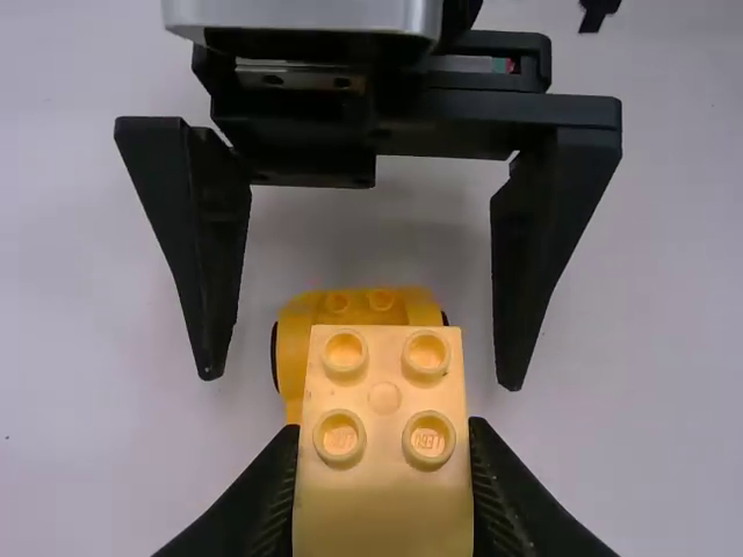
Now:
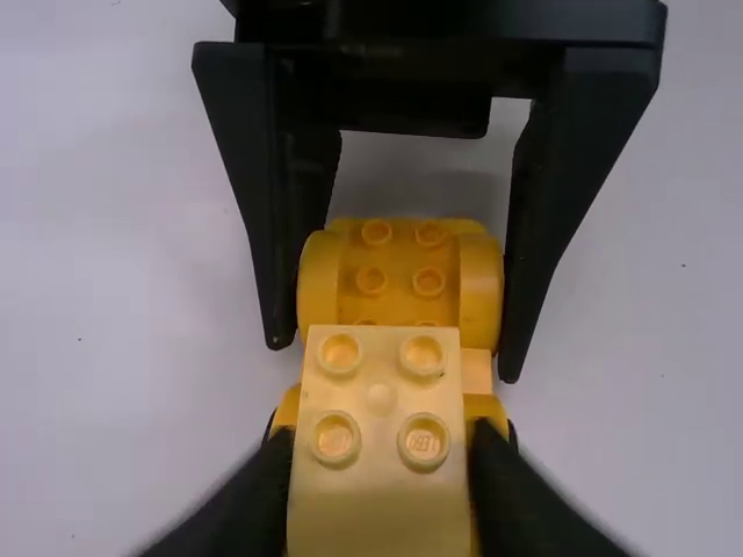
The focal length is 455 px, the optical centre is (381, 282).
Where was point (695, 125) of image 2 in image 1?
hidden
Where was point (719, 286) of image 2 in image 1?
[584, 355]
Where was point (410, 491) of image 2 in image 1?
moved
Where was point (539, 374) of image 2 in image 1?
hidden
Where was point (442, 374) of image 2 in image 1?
moved
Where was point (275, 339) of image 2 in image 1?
moved
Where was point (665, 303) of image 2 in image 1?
[541, 374]
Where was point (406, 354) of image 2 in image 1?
moved
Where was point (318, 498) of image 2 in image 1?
moved
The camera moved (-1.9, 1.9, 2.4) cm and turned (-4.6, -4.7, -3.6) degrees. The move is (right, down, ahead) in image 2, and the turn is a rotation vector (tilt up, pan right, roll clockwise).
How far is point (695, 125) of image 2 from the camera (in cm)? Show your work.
Same point in image 1: hidden, so can't triangulate
Estimated depth ≈ 18.1 cm
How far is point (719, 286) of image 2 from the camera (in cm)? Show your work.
Same point in image 1: (584, 355)
Lens distortion: small
Without the rotation = (584, 355) rotated by (4.6, 4.7, 3.6) degrees = (624, 334)
Shift in x = 624 - 719 = -95 px
Pixels from centre = 624 - 381 = 243 px
Depth = (focal length × move right - pixels from centre × move ahead) / shift = (455 × (-1.9) - 243 × 2.4) / (-95) = (-864.5 - 583.2) / (-95) = -1447.7 / (-95) = 15.2 cm
